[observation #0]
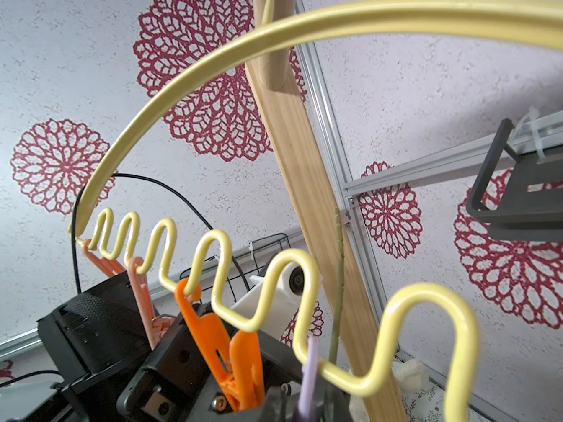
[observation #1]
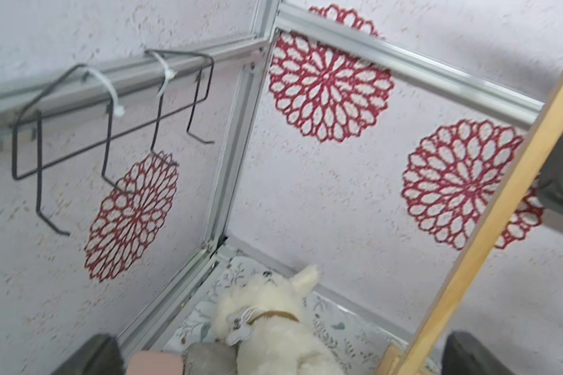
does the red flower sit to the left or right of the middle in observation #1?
left
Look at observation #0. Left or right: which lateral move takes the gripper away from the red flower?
left
